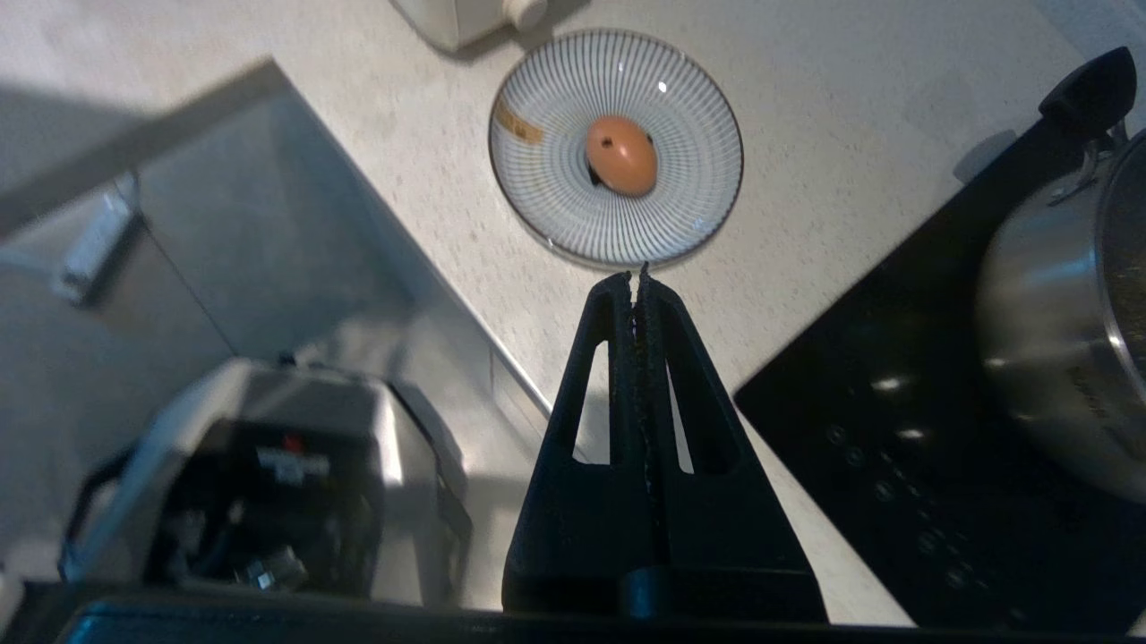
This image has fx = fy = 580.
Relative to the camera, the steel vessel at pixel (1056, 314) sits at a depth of 35.2 centimeters.
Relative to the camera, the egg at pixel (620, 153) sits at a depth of 38.4 centimeters.
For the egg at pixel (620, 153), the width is 4.7 centimeters.
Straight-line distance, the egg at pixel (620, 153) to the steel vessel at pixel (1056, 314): 29.0 centimeters.
